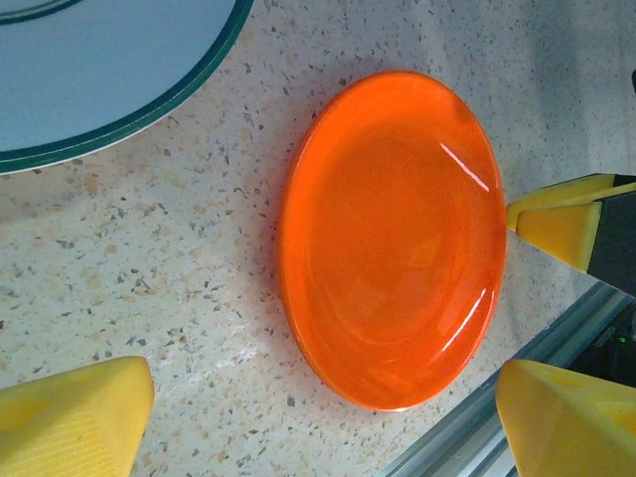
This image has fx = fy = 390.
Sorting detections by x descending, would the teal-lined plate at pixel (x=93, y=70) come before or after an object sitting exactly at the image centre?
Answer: After
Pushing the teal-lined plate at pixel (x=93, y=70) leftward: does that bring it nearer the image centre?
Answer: No
